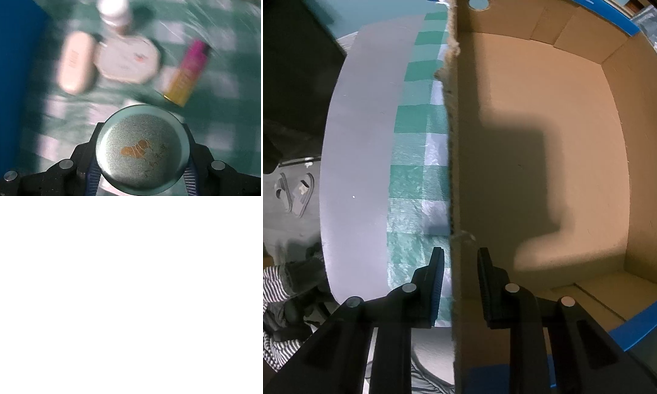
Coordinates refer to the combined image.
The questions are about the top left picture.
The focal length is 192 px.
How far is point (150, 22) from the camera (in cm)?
23.1
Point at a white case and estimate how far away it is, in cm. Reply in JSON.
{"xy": [75, 63], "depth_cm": 20.1}
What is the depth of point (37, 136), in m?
0.214
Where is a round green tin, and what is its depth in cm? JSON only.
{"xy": [143, 153], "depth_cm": 8.0}
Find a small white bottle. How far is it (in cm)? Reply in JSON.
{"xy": [115, 10], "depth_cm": 17.7}
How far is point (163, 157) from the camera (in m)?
0.080
